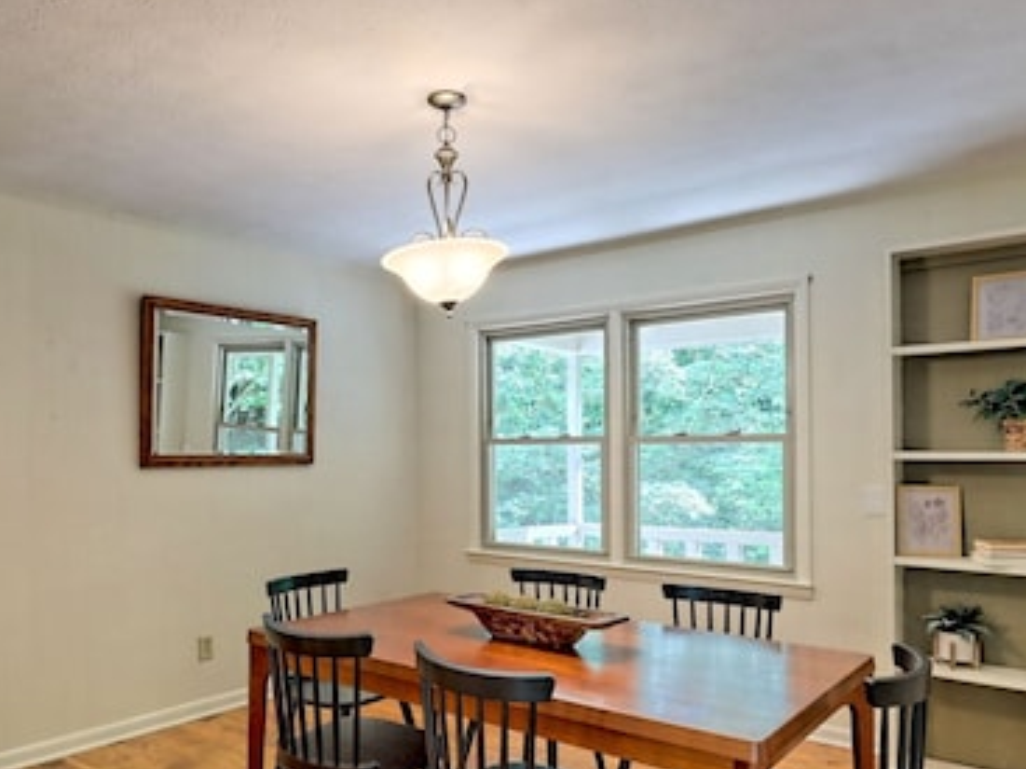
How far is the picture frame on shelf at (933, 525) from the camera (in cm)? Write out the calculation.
Opposite edges: (929, 484), (929, 557)
True span ~ 29.6 cm
Apparent span = 557 - 484 = 73 px
Focal length ~ 900 px
Distance from the camera = focal length * true span / apparent span = 900 * 29.6 / 73 = 364.9 cm
